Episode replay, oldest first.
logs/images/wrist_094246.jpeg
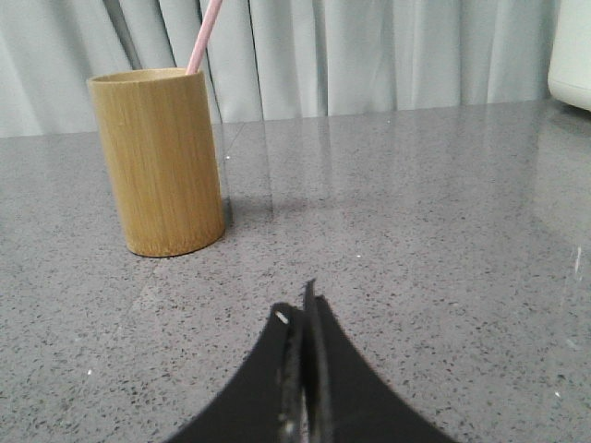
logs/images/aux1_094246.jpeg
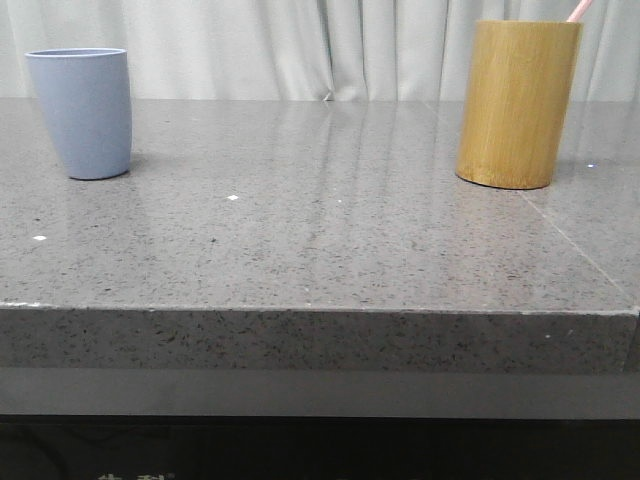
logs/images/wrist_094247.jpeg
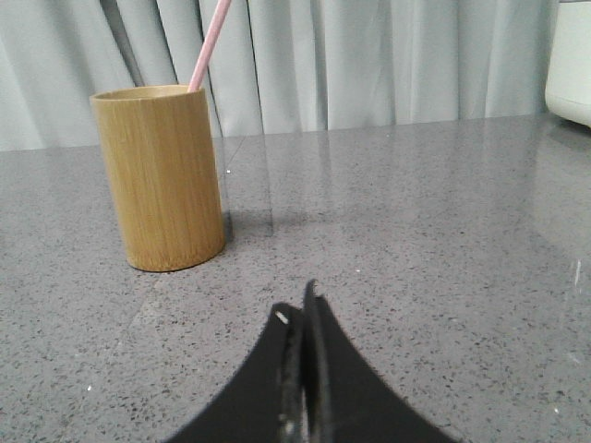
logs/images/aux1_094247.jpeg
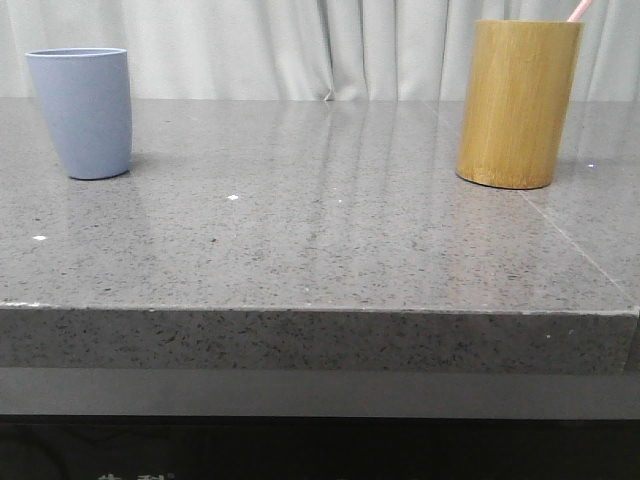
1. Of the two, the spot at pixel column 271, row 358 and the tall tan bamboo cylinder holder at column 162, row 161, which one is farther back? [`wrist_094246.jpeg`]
The tall tan bamboo cylinder holder at column 162, row 161
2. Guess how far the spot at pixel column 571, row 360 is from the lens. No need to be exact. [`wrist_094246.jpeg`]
22 cm
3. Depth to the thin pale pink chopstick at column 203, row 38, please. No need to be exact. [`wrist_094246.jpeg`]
32 cm
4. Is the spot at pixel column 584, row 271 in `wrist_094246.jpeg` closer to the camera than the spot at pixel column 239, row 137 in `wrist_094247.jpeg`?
Yes
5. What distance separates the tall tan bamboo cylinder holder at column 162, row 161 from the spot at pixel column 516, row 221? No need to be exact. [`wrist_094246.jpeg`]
27 cm
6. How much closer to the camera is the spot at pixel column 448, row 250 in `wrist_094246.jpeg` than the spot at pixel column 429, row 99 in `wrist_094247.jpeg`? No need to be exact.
41 cm
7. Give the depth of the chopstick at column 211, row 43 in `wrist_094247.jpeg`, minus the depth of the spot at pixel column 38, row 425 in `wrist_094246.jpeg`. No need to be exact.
11 cm
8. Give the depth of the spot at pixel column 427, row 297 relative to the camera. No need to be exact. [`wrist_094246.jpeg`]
27 cm
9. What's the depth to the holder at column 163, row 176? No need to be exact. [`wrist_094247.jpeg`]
32 cm
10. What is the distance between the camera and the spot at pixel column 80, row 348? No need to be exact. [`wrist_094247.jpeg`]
27 cm
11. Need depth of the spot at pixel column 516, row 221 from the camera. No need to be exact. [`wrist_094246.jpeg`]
36 cm
